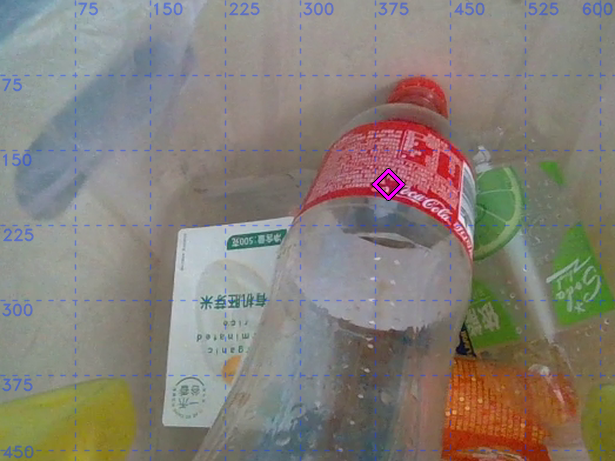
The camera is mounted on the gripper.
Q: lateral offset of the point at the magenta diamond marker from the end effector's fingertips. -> right 0.4 inches
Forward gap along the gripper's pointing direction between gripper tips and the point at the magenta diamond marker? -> approximately 2.7 inches
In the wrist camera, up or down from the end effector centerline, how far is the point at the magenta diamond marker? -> up 0.8 inches
